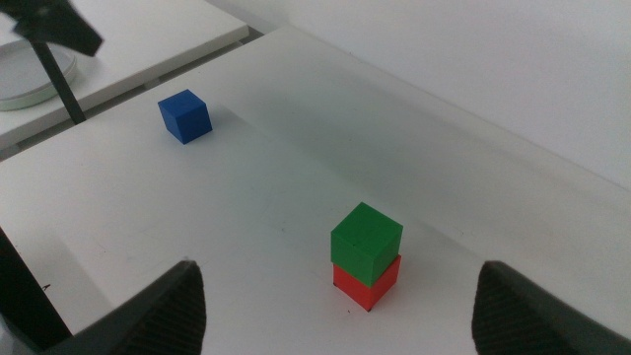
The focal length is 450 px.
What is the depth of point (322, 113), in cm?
69.0
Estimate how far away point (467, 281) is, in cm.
49.5
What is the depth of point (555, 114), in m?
0.579
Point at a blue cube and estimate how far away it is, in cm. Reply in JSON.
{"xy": [182, 107], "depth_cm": 62.9}
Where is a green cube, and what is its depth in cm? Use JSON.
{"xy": [367, 235], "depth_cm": 41.4}
